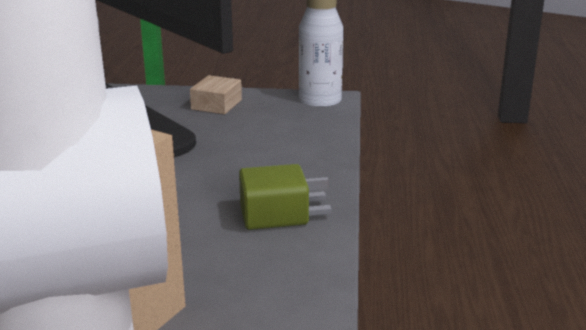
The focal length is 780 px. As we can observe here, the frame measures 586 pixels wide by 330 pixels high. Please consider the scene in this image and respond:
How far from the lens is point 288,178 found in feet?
1.92

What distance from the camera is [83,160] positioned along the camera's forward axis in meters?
0.23

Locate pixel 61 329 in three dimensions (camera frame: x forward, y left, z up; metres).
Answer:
(0.251, 0.073, -0.052)

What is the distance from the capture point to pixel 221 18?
18.81 inches

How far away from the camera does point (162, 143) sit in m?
0.45

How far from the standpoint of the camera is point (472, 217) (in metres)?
1.89

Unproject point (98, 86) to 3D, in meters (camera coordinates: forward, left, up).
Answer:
(0.239, 0.059, 0.024)

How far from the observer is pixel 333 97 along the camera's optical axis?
0.81 meters

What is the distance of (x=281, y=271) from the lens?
537 mm

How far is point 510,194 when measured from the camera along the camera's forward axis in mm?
1992

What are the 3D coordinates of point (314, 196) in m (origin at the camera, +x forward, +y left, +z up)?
(0.613, -0.017, -0.025)

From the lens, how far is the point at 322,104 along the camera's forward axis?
806 millimetres
